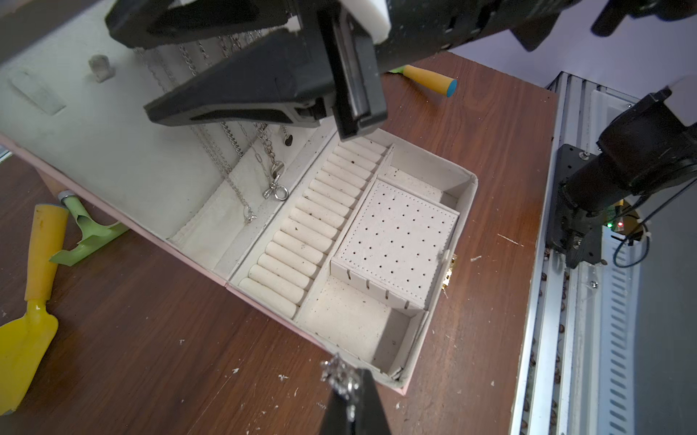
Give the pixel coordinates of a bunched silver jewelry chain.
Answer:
(336, 373)

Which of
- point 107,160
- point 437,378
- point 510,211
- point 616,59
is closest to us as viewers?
point 107,160

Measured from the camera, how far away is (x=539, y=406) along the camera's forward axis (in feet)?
0.881

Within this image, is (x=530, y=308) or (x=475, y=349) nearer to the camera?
(x=475, y=349)

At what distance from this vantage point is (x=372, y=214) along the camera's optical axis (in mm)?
264

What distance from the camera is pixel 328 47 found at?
0.306ft

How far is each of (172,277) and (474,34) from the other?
1.145ft

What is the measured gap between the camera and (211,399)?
0.246m

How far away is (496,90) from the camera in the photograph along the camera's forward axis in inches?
18.31

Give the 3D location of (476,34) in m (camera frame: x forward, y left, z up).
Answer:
(0.114, -0.060, 0.087)

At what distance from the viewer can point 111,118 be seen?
0.425 ft

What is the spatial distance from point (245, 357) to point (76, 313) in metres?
0.196

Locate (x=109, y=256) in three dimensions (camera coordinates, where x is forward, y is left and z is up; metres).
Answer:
(0.295, 0.290, -0.028)

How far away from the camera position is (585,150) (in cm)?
41.8

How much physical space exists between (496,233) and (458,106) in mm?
235

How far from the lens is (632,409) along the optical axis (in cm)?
27.1

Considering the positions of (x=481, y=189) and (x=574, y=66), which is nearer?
(x=481, y=189)

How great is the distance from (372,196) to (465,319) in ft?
0.588
